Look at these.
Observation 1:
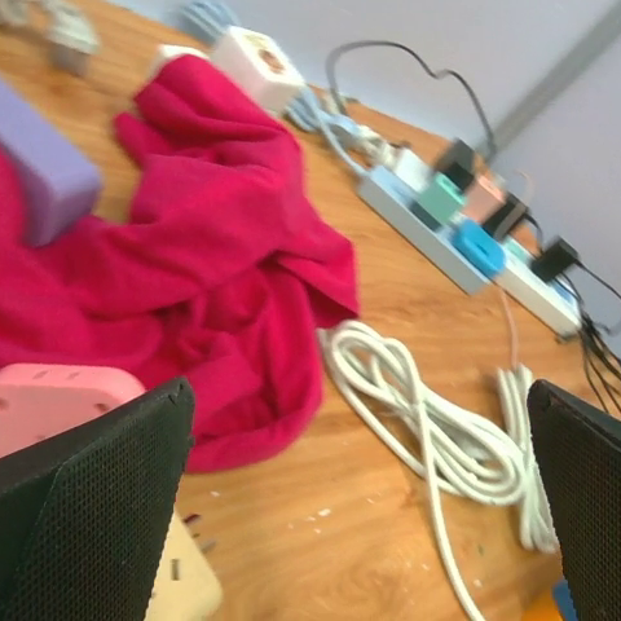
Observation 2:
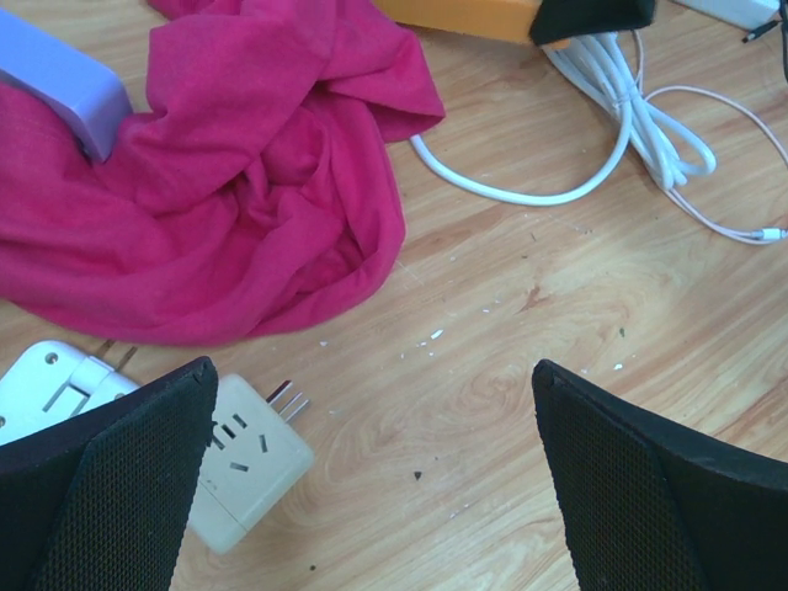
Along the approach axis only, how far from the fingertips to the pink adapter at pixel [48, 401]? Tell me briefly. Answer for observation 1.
2.9 cm ahead.
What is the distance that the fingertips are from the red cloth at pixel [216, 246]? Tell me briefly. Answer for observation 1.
roughly 18.5 cm
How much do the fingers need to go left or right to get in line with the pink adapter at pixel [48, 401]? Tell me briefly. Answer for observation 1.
Approximately 12.1 cm to the left.
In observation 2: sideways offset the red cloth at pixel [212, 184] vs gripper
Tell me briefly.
Approximately 8.9 cm to the left.
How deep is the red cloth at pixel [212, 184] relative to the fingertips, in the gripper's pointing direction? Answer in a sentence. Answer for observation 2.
It's 14.9 cm.
